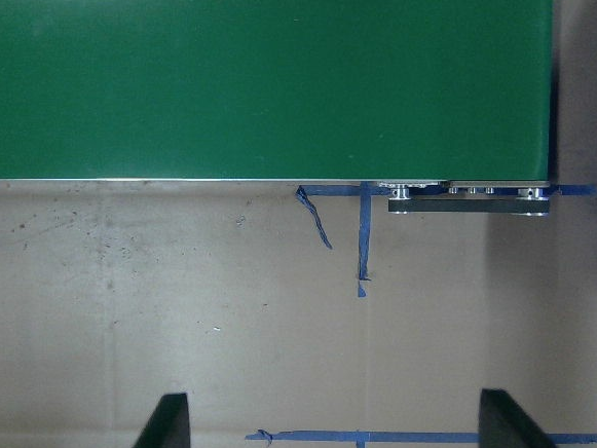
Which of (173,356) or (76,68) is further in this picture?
(173,356)

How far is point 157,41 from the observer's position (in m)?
0.377

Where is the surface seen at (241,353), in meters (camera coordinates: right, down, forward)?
(-0.055, 0.126, 0.461)

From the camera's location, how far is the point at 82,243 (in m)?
0.457

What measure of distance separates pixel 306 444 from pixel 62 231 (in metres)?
0.314

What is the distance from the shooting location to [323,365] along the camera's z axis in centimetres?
46.0

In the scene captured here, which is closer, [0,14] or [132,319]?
[0,14]

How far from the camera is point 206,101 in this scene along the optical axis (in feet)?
1.242

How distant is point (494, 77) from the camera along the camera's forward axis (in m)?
0.372

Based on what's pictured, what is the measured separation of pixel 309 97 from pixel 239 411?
30.3cm

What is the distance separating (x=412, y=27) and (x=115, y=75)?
0.236 m

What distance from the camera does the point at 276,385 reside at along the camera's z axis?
18.18 inches

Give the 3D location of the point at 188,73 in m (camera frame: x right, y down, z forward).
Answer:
(-0.087, -0.119, 0.378)

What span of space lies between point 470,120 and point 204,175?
0.213 meters

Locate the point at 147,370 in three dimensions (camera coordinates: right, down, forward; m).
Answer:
(-0.147, 0.143, 0.464)

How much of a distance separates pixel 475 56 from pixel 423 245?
0.170 meters

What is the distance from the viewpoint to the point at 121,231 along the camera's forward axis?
456 mm

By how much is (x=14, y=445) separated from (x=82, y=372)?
0.346 ft

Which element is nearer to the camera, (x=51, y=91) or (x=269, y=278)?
(x=51, y=91)

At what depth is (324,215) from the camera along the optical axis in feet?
1.479

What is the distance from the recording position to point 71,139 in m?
0.382
